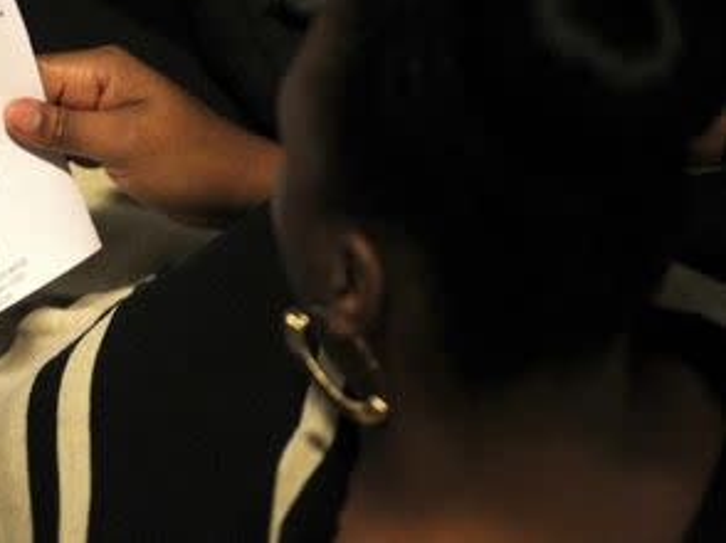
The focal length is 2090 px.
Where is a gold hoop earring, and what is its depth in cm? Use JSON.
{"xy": [322, 378], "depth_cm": 75.8}
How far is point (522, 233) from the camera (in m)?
0.611
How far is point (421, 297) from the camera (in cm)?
64.6
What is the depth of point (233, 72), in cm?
103.8
